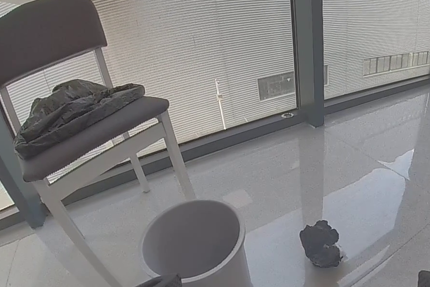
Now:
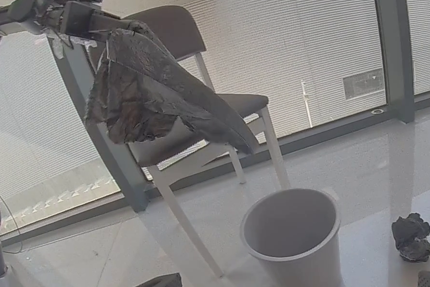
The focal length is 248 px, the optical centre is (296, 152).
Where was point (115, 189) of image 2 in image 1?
[9, 202]
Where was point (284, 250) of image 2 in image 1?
[192, 266]
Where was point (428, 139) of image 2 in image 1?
[337, 142]
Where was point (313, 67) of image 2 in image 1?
[224, 67]
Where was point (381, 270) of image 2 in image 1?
[293, 277]
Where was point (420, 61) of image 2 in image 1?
[332, 67]
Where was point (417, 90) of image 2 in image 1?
[327, 95]
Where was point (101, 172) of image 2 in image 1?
out of view
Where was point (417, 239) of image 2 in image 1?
[326, 246]
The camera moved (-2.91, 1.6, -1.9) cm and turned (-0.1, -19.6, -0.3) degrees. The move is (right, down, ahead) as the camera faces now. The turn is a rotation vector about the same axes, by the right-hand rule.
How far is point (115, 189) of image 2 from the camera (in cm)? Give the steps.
Match in image 1: (9, 202)
Lens distortion: too large to triangulate
Estimated depth ≈ 118.9 cm
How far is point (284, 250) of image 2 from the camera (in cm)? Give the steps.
Match in image 1: (192, 266)
Lens distortion: too large to triangulate
Estimated depth ≈ 69.6 cm
